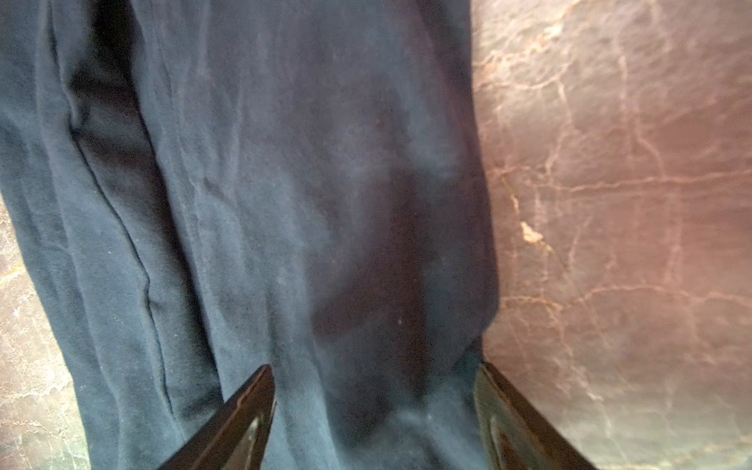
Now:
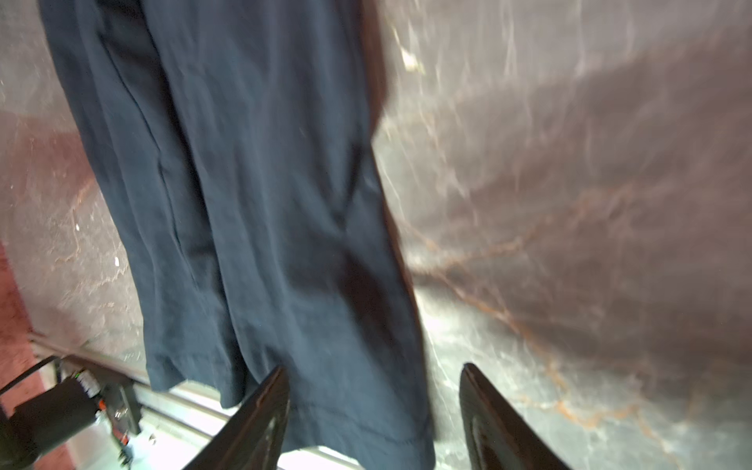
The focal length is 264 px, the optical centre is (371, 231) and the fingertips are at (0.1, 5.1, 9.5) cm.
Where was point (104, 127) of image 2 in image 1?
[57, 227]
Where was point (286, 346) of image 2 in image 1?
out of view
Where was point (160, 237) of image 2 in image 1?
[135, 379]
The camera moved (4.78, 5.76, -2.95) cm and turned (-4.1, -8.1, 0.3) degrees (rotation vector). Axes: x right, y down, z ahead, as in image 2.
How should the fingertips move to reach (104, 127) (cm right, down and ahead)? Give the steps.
In image 1: (57, 227)
Lens distortion: small, but non-square pixels can throw off triangulation
Depth ≈ 19.2 cm
Right of the camera ≈ -19.5 cm
Down from the camera ≈ -7.0 cm
Offset = (right, down, depth) - fingertips = (-19.5, -7.0, 19.2) - (0.1, 5.1, 9.5) = (-19.6, -12.1, 9.7) cm
Between the fingers? no
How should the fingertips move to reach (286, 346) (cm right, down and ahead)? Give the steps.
In image 1: out of view, so can't triangulate
Depth ≈ 16.3 cm
Right of the camera ≈ -5.3 cm
Down from the camera ≈ 6.6 cm
Offset = (right, down, depth) - fingertips = (-5.3, 6.6, 16.3) - (0.1, 5.1, 9.5) = (-5.4, 1.5, 6.8) cm
Between the fingers? no
